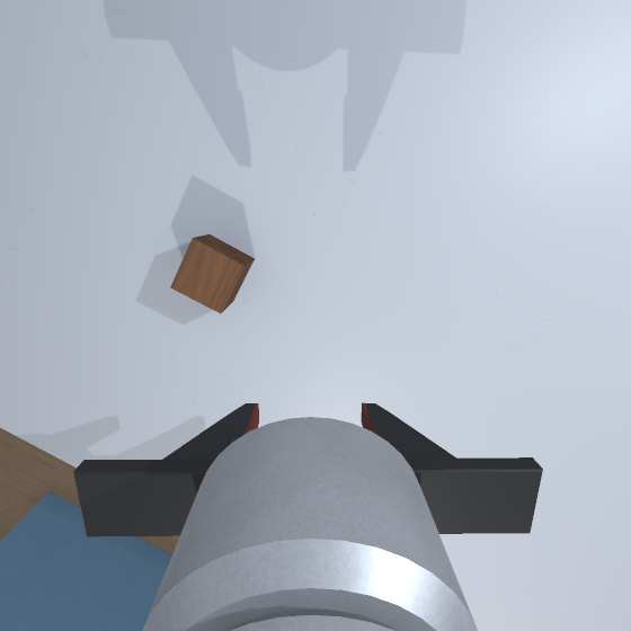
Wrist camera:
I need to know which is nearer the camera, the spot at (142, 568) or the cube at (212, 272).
The cube at (212, 272) is in front.
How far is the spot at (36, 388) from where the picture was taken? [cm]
Looks like 26.4 centimeters.
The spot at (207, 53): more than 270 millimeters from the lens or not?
No.
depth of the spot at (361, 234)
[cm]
The spot at (361, 234) sits about 22.9 centimeters away.
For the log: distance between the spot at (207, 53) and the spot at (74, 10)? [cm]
7.4 centimeters
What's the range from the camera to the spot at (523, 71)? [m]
0.203 meters.
